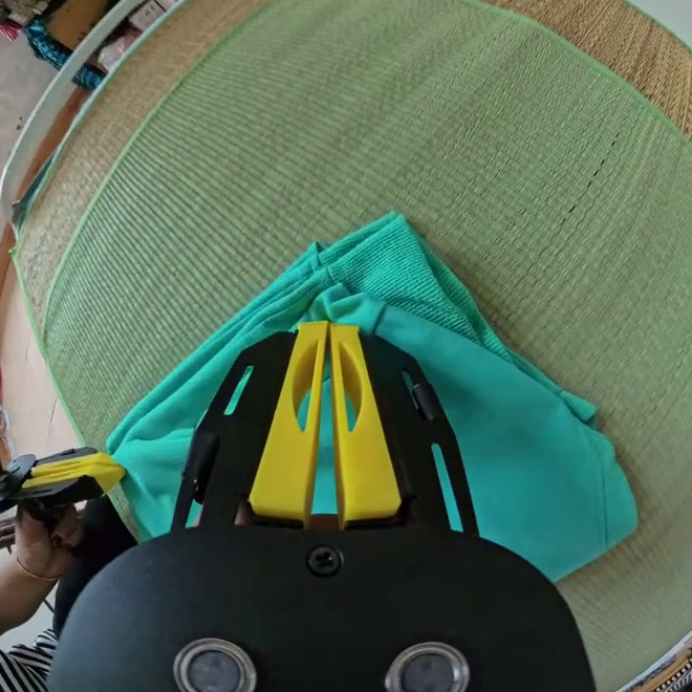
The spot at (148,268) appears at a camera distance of 24 cm.
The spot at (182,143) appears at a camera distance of 23 cm.
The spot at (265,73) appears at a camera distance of 21 cm.
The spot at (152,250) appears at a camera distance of 24 cm.
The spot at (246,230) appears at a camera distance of 21 cm.
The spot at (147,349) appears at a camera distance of 24 cm.
